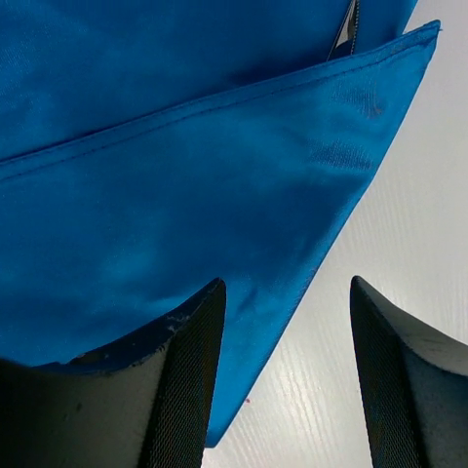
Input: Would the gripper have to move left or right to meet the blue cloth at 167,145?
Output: Left
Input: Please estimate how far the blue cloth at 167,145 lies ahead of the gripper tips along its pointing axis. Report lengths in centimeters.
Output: 4.5 cm
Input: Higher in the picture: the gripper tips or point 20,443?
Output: The gripper tips
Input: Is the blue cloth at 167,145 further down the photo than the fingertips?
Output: No
